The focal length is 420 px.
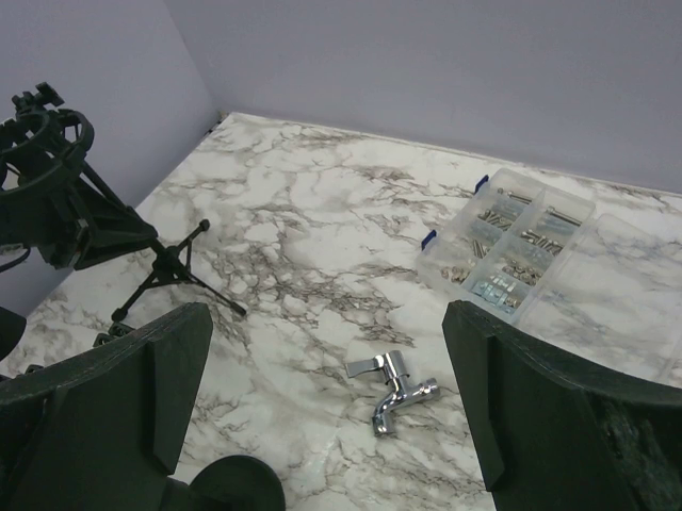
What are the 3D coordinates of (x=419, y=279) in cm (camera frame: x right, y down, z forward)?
(9.6, 2.8, 53.6)

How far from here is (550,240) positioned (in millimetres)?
517

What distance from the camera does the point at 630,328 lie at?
44.7 cm

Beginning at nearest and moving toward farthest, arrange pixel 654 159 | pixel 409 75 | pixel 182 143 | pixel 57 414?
pixel 57 414 → pixel 654 159 → pixel 409 75 → pixel 182 143

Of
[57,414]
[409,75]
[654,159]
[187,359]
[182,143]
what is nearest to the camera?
[57,414]

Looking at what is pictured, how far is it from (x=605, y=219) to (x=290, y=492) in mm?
496

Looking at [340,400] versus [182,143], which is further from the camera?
[182,143]

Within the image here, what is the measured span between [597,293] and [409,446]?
0.277 m

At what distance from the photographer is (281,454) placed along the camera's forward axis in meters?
0.441

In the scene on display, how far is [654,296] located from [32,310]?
2.895ft

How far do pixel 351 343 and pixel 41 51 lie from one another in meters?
0.601

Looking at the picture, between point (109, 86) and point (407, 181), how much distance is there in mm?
516

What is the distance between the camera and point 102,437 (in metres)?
0.084

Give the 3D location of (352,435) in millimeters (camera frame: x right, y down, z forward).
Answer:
(9, 187, 438)

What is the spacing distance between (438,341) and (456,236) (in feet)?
0.467

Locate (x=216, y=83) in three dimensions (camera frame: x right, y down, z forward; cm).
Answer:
(-25.5, -35.0, 83.4)

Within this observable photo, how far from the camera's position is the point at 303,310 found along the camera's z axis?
0.542 m

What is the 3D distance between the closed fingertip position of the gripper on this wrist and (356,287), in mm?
399

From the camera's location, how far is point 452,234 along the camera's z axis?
0.542 m

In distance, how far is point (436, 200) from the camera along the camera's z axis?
0.611m

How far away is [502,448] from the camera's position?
99mm

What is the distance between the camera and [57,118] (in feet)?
1.136

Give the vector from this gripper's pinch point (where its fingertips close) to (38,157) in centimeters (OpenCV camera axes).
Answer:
(-23.3, -9.9, 17.4)

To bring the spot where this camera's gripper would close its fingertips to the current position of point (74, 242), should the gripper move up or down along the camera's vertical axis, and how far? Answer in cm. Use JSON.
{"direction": "up", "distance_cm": 3.5}

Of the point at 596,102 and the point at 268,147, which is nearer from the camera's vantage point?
the point at 596,102

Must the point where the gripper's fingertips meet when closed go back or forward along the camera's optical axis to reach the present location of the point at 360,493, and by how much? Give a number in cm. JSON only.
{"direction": "forward", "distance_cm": 25.5}

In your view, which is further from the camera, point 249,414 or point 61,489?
point 249,414
